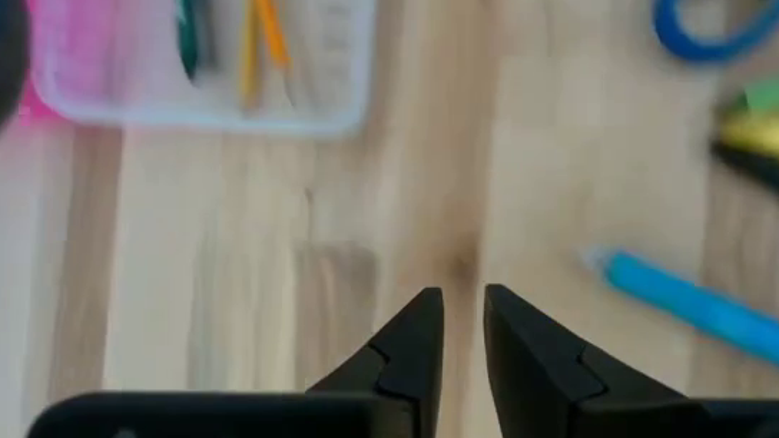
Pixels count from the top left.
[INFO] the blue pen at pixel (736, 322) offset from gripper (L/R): Right by 108 mm
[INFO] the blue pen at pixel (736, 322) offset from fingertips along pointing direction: 54 mm
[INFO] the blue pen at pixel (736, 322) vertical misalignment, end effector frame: Down by 37 mm
